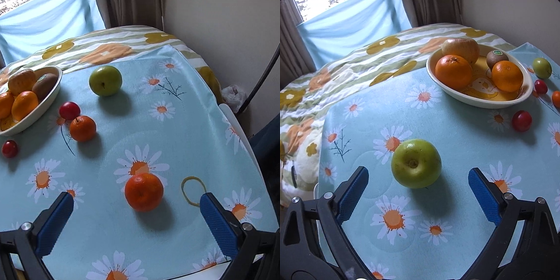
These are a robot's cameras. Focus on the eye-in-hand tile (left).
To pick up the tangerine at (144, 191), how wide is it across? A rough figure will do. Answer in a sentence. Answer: My estimate is 4 cm.
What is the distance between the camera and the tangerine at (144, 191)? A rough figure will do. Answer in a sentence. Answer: I'd say 14 cm.
